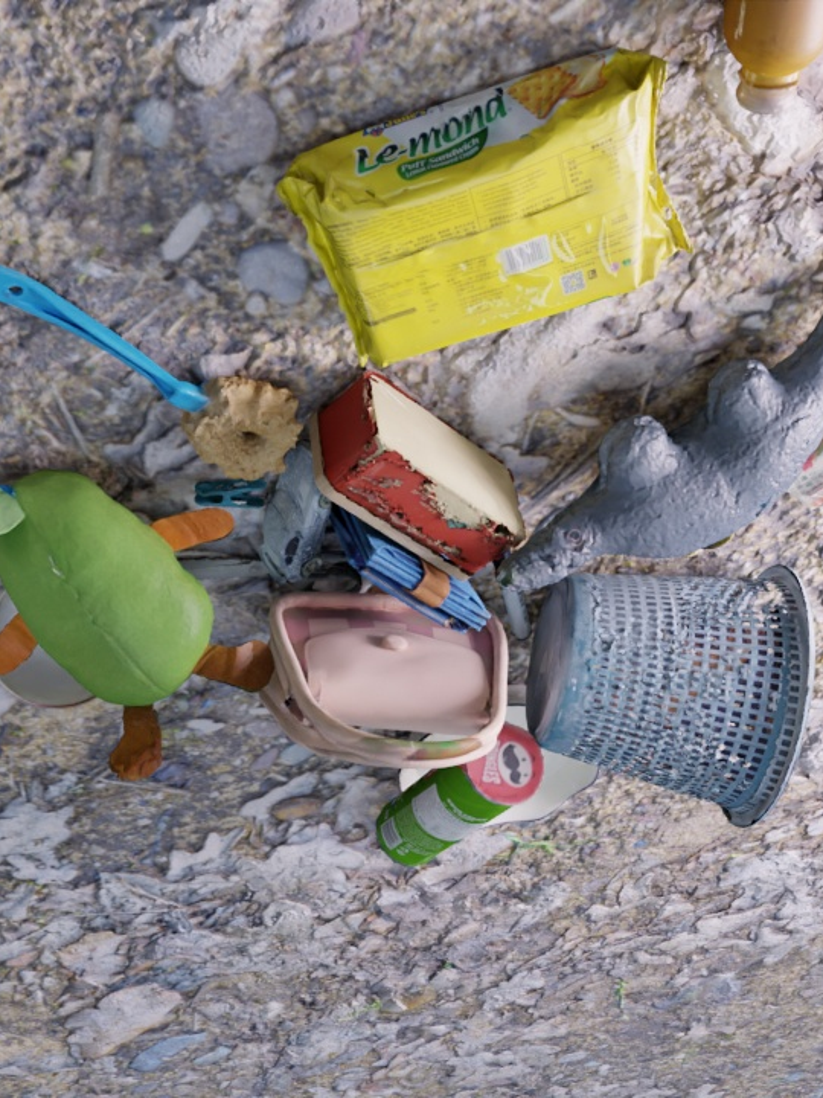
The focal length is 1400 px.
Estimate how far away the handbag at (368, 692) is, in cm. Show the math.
Edges: (260, 693), (507, 693)
Actual span parallel to the image plane ≈ 18.9 cm
Span in pixels = 507 - 260 = 247 px
Depth = focal length · actual span / span in pixels = 1400 · 18.9 / 247 = 107.1 cm
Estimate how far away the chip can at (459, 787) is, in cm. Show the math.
Edges: (377, 847), (539, 747)
Actual span parallel to the image plane ≈ 16.8 cm
Span in pixels = √((539 - 377)² + (847 - 747)²) = 190 px
Depth = focal length · actual span / span in pixels = 1400 · 16.8 / 190 = 123.8 cm
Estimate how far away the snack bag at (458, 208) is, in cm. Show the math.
Edges: (279, 195), (664, 63)
Actual span parallel to the image plane ≈ 26.1 cm
Span in pixels = √((664 - 279)² + (195 - 63)²) = 407 px
Depth = focal length · actual span / span in pixels = 1400 · 26.1 / 407 = 89.8 cm
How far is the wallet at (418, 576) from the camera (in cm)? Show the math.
Edges: (329, 520), (490, 615)
Actual span parallel to the image plane ≈ 14.6 cm
Span in pixels = √((490 - 329)² + (615 - 520)²) = 187 px
Depth = focal length · actual span / span in pixels = 1400 · 14.6 / 187 = 109.3 cm
